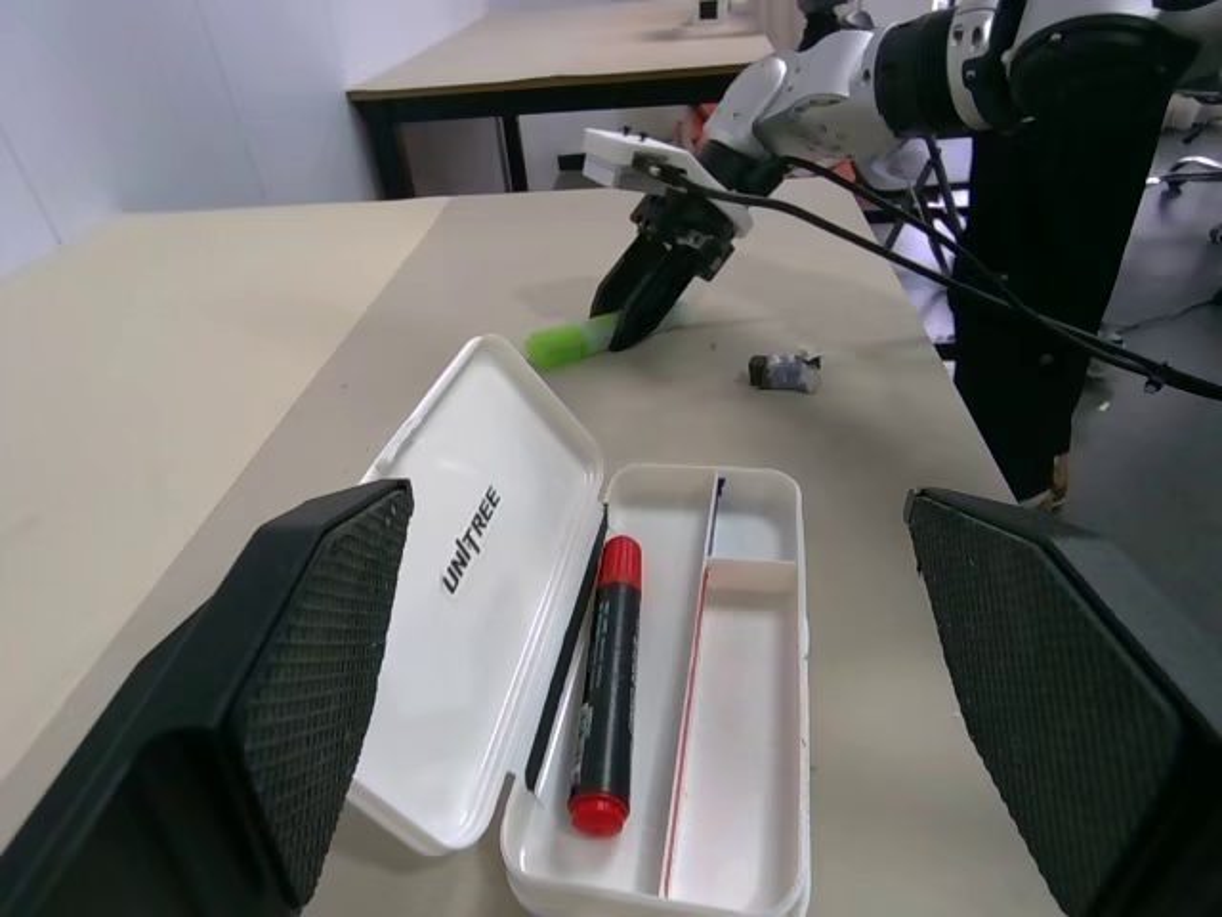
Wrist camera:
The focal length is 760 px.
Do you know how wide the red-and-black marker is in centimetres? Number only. 1.6
